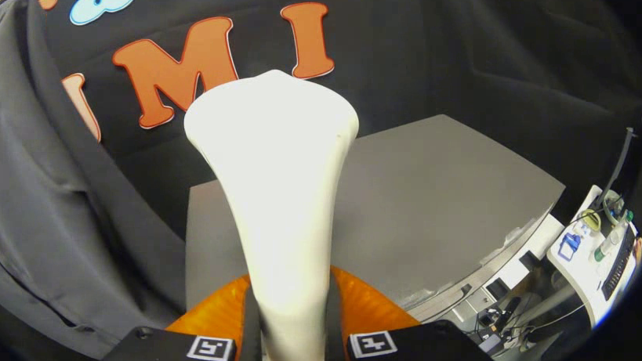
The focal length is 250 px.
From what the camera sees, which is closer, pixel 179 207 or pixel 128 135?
pixel 128 135

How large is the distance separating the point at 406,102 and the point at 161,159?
3.645 ft

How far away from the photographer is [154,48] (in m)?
0.514

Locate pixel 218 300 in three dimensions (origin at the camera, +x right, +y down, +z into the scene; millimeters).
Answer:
(-48, 69, 104)

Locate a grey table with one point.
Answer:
[450,190]

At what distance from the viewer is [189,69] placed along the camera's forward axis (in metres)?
0.613

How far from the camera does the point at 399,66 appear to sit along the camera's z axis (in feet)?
3.290

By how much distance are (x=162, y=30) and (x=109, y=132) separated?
1.378ft

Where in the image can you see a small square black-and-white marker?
[211,348]

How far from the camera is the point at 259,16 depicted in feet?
2.102

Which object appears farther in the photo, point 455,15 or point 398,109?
point 398,109

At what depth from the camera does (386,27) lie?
858 millimetres

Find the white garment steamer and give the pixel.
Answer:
[279, 190]

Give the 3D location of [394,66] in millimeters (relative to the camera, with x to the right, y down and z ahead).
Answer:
(348, -574, 994)

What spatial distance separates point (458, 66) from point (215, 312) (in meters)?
1.205

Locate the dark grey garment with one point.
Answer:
(34, 205)

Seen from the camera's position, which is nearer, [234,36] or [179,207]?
[234,36]

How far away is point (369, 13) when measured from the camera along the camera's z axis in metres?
0.797

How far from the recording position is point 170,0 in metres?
0.461

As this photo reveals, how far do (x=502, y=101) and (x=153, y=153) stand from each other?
1351 millimetres

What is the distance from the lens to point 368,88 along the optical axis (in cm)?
102.1
